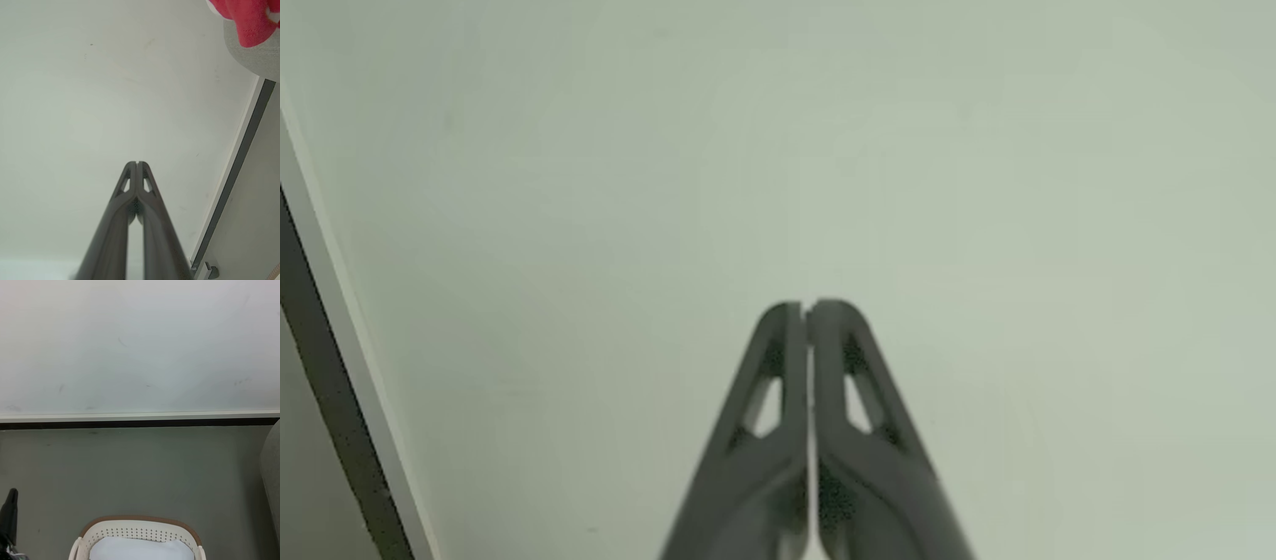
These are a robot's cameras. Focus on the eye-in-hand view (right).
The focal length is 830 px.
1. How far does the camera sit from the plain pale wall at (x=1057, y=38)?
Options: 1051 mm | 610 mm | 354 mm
610 mm
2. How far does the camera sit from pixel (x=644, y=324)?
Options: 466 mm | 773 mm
773 mm
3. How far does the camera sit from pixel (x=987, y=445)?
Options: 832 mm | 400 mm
832 mm
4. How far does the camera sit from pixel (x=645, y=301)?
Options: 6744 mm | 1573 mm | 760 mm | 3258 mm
760 mm
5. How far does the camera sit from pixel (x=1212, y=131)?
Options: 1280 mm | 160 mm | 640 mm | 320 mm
640 mm
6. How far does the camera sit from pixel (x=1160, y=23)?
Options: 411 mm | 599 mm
599 mm
